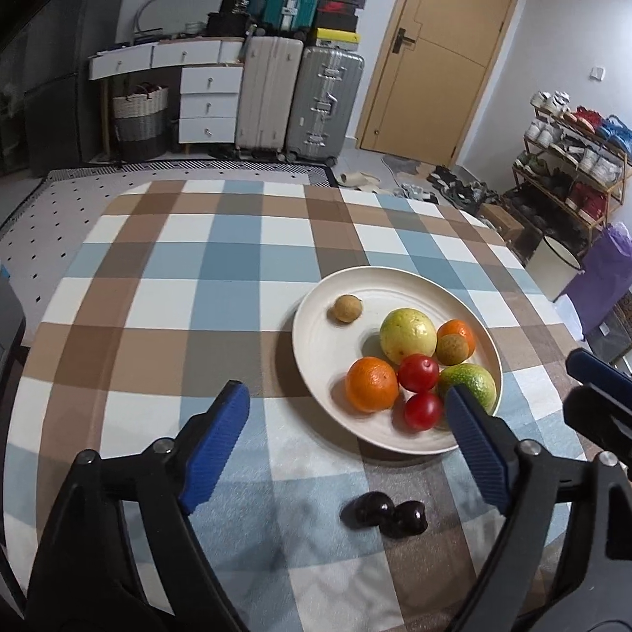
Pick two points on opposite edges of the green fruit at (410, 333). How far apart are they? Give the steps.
Actual size ≈ 4.6 cm
Endpoints: (380, 341), (434, 327)
Size in pixels = √((434 - 380)² + (341 - 327)²) = 56 px
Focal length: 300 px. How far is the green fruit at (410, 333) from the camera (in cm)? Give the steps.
Distance = focal length · actual size / size in pixels = 300 · 4.6 / 56 = 24.6 cm
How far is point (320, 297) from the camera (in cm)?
27.3
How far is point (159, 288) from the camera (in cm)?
25.5
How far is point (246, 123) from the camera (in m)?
1.399
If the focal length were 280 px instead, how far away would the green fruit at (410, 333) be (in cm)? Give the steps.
Distance = focal length · actual size / size in pixels = 280 · 4.6 / 56 = 23.0 cm
